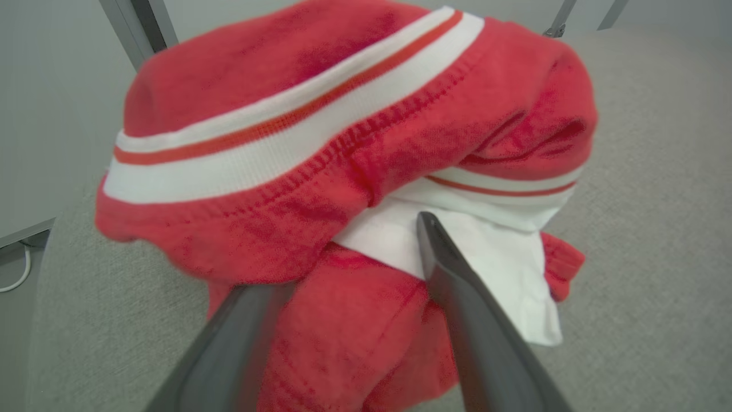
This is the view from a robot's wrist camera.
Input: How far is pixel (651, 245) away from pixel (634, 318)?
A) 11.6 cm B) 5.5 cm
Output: B
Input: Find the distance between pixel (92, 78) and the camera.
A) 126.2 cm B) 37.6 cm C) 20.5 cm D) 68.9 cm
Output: B
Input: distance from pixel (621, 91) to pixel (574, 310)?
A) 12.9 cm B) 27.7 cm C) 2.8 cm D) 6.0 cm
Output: B
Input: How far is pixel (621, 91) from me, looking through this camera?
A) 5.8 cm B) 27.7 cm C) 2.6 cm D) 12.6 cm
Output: B
